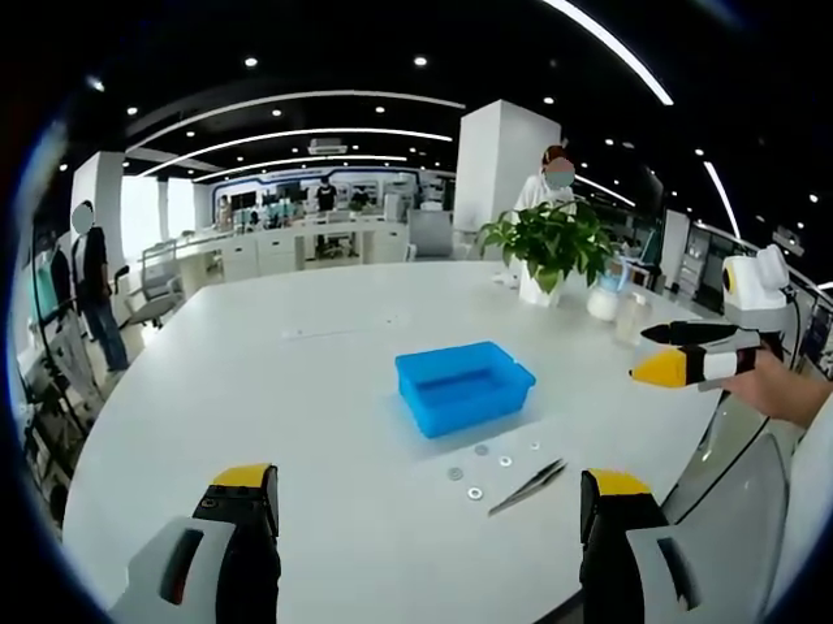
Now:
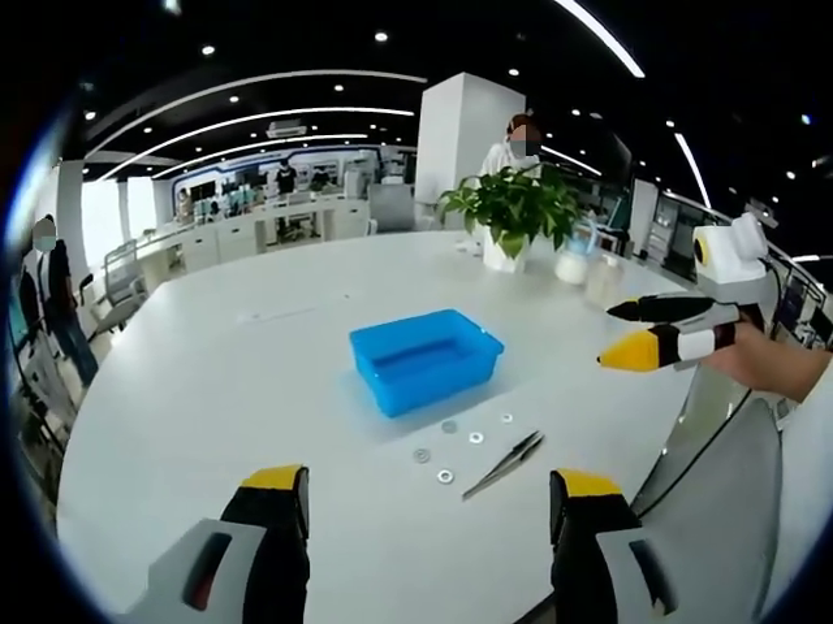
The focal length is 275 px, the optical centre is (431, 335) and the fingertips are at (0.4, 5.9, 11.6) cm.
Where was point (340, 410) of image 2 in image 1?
[380, 428]
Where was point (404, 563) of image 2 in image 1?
[430, 569]
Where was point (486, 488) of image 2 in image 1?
[511, 507]
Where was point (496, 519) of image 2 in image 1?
[518, 534]
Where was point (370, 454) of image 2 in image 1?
[406, 471]
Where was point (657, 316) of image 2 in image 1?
[686, 340]
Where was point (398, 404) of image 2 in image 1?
[437, 427]
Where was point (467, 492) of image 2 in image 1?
[494, 508]
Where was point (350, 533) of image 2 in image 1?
[382, 541]
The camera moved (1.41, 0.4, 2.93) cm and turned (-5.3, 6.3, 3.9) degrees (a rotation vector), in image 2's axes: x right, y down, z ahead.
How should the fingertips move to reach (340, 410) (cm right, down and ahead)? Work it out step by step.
In image 1: (380, 428)
Lens distortion: too large to triangulate
Estimated depth ≈ 30.6 cm
Right of the camera ≈ -10.8 cm
Down from the camera ≈ 8.9 cm
From the fingertips = (right, down, depth) − fingertips = (-10.8, 8.9, 30.6) − (0.4, 5.9, 11.6) = (-11.2, 3.0, 19.0) cm
Between the fingers? no
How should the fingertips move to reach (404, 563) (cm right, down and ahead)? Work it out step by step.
In image 1: (430, 569)
Lens distortion: too large to triangulate
Estimated depth ≈ 16.5 cm
Right of the camera ≈ -2.2 cm
Down from the camera ≈ 18.4 cm
From the fingertips = (right, down, depth) − fingertips = (-2.2, 18.4, 16.5) − (0.4, 5.9, 11.6) = (-2.6, 12.5, 4.9) cm
Between the fingers? no
